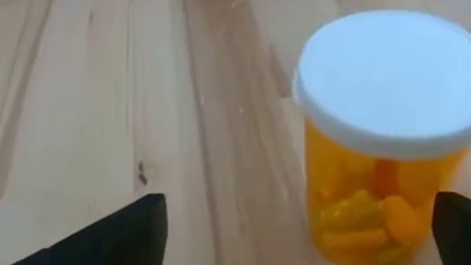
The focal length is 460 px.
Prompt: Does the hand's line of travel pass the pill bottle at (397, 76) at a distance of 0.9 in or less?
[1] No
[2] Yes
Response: [1] No

